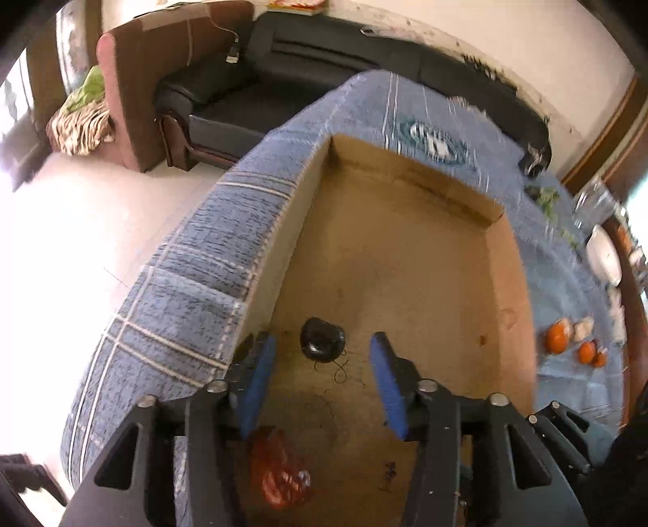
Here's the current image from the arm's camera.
Camera distance of the red wrinkled fruit at (279, 474)? 85 mm
does the dark round fruit at (322, 344) exceed 300 mm in distance from the camera
Return a boolean. false
Measure the straight-line distance from the shallow cardboard tray at (501, 258) to the point at (224, 407). 259 mm
What distance is the shallow cardboard tray at (501, 258) from the camera at? 204 mm
What distance is the point at (224, 407) from the camera at? 70 mm
How far is the point at (186, 165) from me, looking through this camera? 1112 mm
